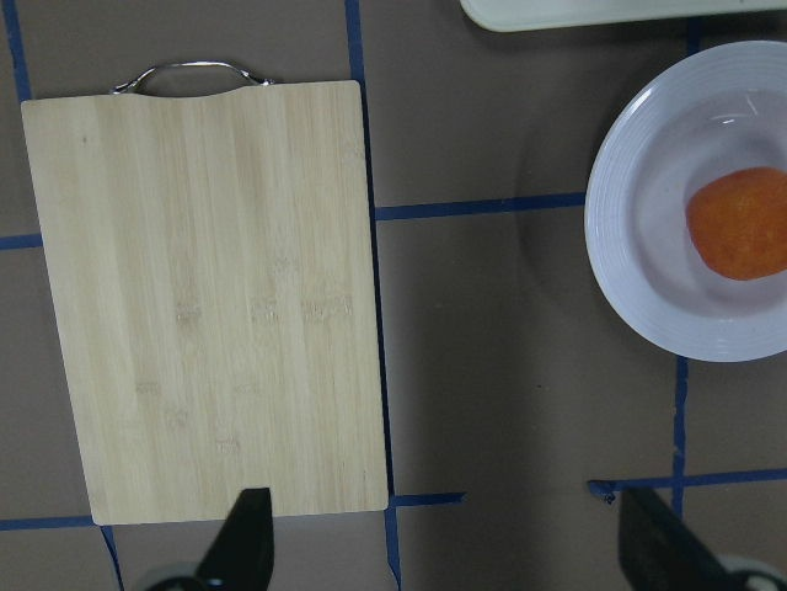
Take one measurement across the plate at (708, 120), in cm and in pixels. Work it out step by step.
True span ≈ 21.0 cm
Edges: (686, 58), (686, 356)
Apparent span = 356 − 58 = 298 px
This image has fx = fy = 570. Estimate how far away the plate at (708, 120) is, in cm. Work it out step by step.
Depth = focal length × true span / apparent span = 570 × 21.0 / 298 = 40.2 cm
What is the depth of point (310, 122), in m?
0.41
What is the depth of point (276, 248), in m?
0.42
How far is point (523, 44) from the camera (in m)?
0.41
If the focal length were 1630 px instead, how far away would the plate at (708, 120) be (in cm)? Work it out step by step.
Depth = focal length × true span / apparent span = 1630 × 21.0 / 298 = 114.9 cm
